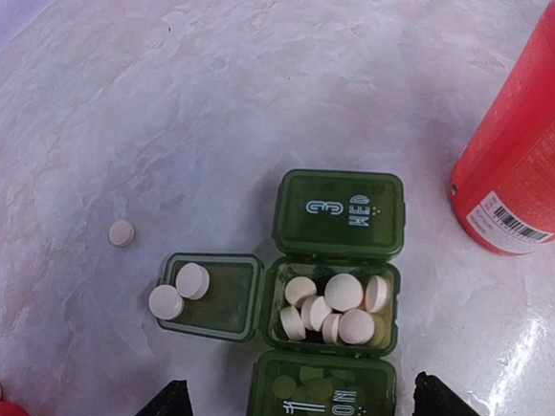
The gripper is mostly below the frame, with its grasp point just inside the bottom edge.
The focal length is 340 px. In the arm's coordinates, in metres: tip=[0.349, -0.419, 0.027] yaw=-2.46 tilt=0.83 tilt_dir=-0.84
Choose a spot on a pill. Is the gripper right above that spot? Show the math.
Pill: at (356, 327)
Where the gripper would land: (302, 397)
Error right in the picture ~ 0.017 m
Error up in the picture ~ 0.021 m
Picture right, in the arm's axes = (cos(yaw), sin(yaw)) = (cos(-2.46), sin(-2.46)) = (-0.777, -0.630)
Picture up, in the arm's axes = (-sin(yaw), cos(yaw)) = (0.630, -0.777)
Move = error right * picture right + error up * picture up = 0.017 * (-0.777, -0.630) + 0.021 * (0.630, -0.777) = (0.000, -0.027) m
New position = tip + move = (0.349, -0.419) + (0.000, -0.027) = (0.349, -0.446) m
Distance to move = sqrt(0.000**2 + (-0.027)**2) = 0.027 m
Lined up (within 0.02 m)? 0.027 >= 0.02, so no
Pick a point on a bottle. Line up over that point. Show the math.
Bottle: at (528, 177)
Where the gripper would land: (302, 397)
Error right in the picture ~ 0.067 m
Error up in the picture ~ 0.054 m
Picture right, in the arm's axes = (cos(yaw), sin(yaw)) = (cos(-2.46), sin(-2.46)) = (-0.777, -0.630)
Picture up, in the arm's axes = (-sin(yaw), cos(yaw)) = (0.630, -0.777)
Move = error right * picture right + error up * picture up = 0.067 * (-0.777, -0.630) + 0.054 * (0.630, -0.777) = (-0.018, -0.084) m
New position = tip + move = (0.349, -0.419) + (-0.018, -0.084) = (0.331, -0.503) m
Distance to move = sqrt((-0.018)**2 + (-0.084)**2) = 0.086 m
Lined up to begin with (within 0.02 m)? 0.086 >= 0.02, so no
